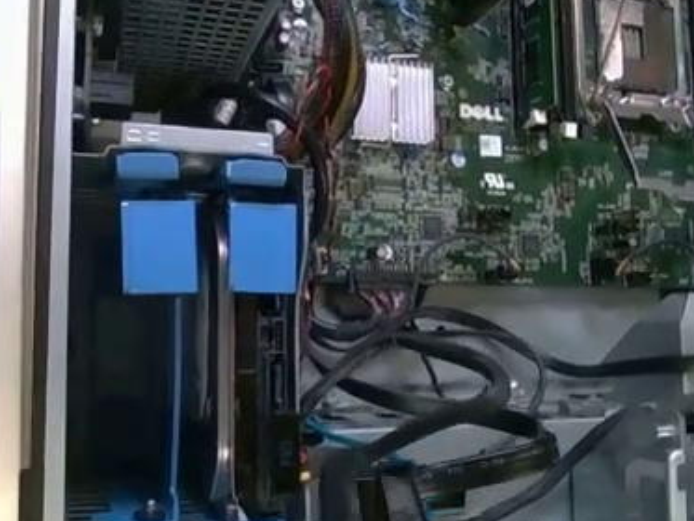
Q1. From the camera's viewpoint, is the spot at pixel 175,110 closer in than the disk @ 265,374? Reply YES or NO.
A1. NO

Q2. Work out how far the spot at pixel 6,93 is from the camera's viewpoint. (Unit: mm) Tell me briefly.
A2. It's roughly 345 mm from the lens.

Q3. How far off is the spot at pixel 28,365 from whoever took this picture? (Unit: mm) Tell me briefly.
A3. Roughly 333 mm from the viewpoint.

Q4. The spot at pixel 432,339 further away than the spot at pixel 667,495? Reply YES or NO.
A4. YES

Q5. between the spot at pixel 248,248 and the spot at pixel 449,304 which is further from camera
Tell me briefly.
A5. The spot at pixel 449,304 is the farther one.

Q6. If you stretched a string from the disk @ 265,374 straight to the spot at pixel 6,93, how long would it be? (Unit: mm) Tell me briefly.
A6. Best guess: 223 mm.

